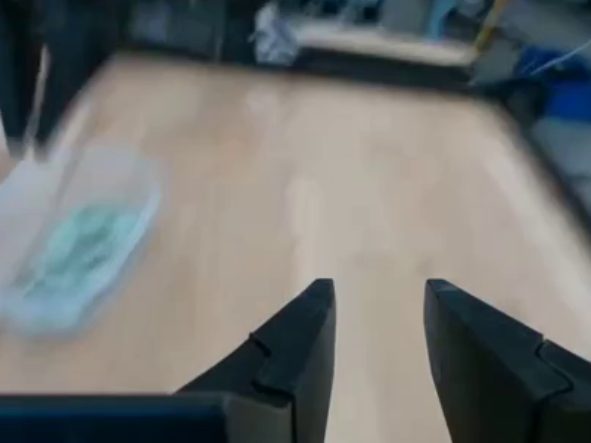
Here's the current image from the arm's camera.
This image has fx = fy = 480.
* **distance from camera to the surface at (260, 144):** 49.0 centimeters
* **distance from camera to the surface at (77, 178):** 41.4 centimeters
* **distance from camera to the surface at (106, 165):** 43.3 centimeters
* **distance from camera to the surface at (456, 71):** 66.4 centimeters
